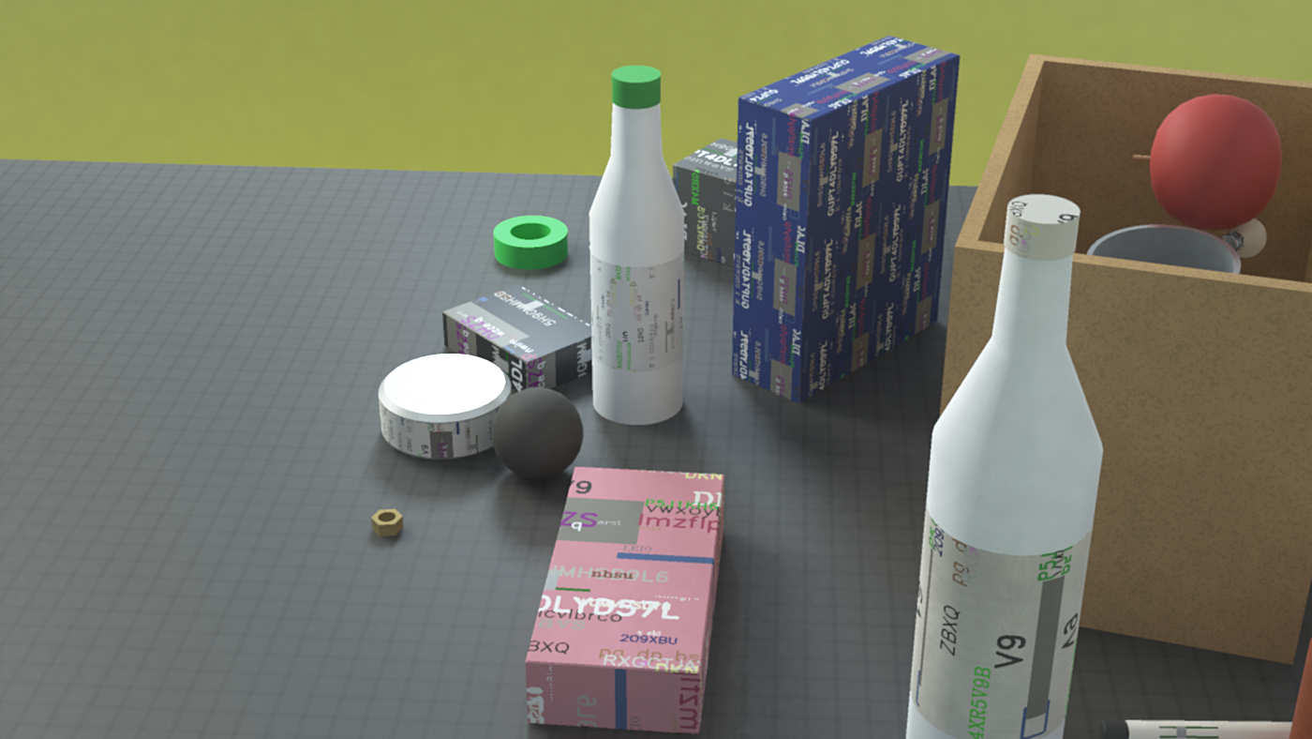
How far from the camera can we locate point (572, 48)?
4.45 metres

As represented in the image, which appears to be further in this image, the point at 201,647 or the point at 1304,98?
the point at 1304,98

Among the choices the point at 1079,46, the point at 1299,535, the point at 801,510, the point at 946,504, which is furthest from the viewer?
the point at 1079,46

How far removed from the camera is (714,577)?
101.5 centimetres

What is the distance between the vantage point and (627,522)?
1030mm

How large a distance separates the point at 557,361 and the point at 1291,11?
155.81 inches

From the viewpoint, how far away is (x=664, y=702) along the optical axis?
92.6 centimetres

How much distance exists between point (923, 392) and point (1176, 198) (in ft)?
0.78

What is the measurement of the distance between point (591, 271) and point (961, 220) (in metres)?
0.43

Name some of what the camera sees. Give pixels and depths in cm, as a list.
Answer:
- bulb [1246,238]: 109.3 cm

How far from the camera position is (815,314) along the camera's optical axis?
3.946 ft

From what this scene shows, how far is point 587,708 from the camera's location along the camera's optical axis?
0.93 meters

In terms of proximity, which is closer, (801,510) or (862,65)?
(801,510)

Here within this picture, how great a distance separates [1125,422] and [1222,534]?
0.08m

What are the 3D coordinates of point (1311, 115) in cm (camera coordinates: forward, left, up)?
(113.3, -40.6, 15.7)

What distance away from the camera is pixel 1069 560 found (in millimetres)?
824

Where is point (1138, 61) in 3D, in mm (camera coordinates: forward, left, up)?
(4370, -1150, 735)

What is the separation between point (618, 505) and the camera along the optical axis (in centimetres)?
104.6
